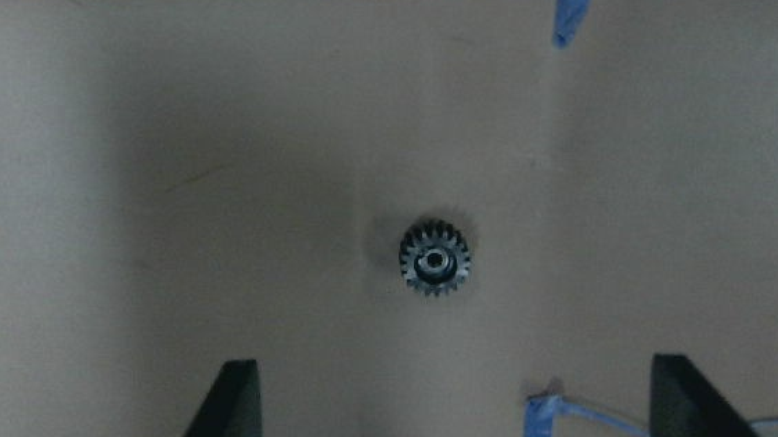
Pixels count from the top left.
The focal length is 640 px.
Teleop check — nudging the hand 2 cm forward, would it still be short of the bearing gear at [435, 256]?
Yep
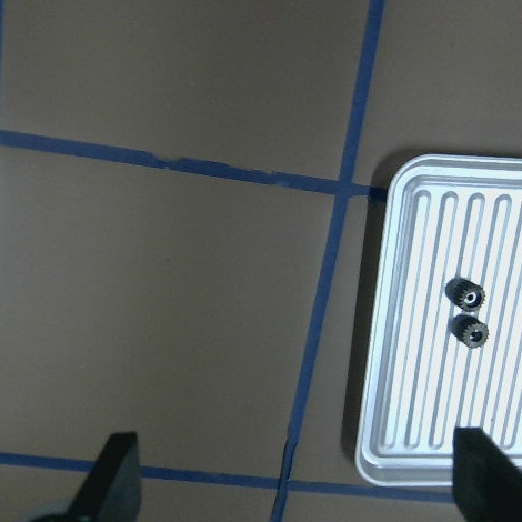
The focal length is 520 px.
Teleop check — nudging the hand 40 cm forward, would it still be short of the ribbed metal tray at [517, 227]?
Nope
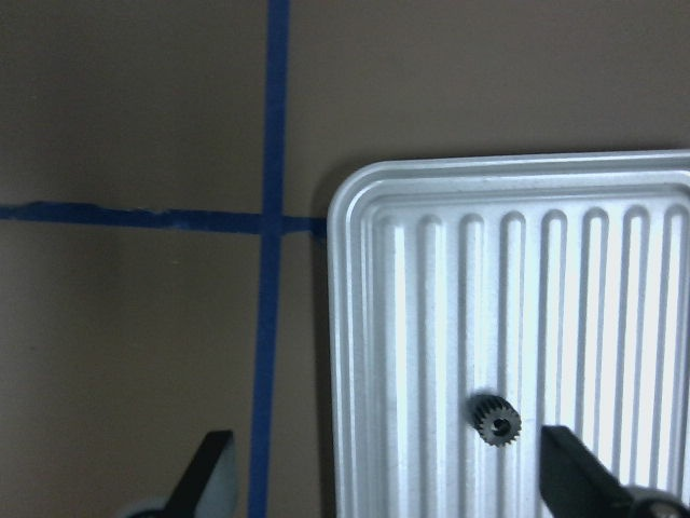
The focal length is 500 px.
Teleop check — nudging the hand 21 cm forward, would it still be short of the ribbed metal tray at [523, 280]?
Nope
